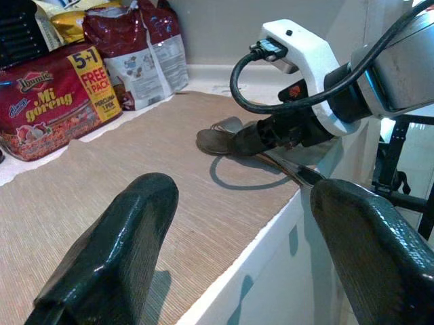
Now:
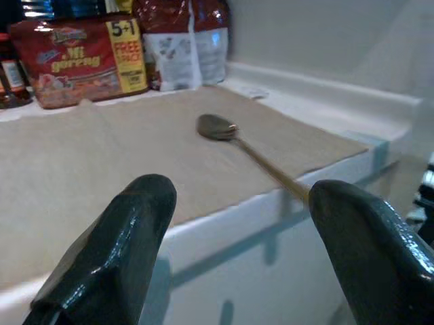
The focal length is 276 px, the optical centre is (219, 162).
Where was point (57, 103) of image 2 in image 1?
[41, 152]
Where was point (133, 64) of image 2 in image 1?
[104, 91]
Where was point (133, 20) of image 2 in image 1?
[92, 48]
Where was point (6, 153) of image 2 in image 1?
[37, 218]
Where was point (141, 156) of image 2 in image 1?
[177, 179]
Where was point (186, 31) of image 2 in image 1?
[146, 47]
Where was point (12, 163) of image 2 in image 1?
[55, 225]
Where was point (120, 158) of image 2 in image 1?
hidden
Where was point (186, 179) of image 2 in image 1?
[234, 187]
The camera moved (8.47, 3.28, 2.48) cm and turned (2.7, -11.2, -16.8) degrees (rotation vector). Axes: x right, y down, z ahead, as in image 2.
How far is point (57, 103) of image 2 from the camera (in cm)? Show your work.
Match in image 1: (41, 152)
Lens distortion: small
Corrected for the turn = (41, 152) rotated by (-2.7, 11.2, 16.8) degrees = (117, 127)
Disparity in x = 117 − 57 = 60 px
Pixels from centre = 117 − 219 = -102 px
Depth = (focal length × move right − pixels from centre × move ahead) ÷ disparity = (276 × 8.47 − (-102) × 2.48) ÷ 60 = (2337.72 − (-252.96)) ÷ 60 = 2590.68 ÷ 60 = 43.2 cm
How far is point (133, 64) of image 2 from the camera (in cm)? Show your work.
Match in image 1: (104, 91)
Lens distortion: small
Corrected for the turn = (104, 91) rotated by (-2.7, 11.2, 16.8) degrees = (185, 87)
Disparity in x = 185 − 133 = 52 px
Pixels from centre = 185 − 219 = -34 px
Depth = (focal length × move right − pixels from centre × move ahead) ÷ disparity = (276 × 8.47 − (-34) × 2.48) ÷ 52 = (2337.72 − (-84.32)) ÷ 52 = 2422.04 ÷ 52 = 46.6 cm
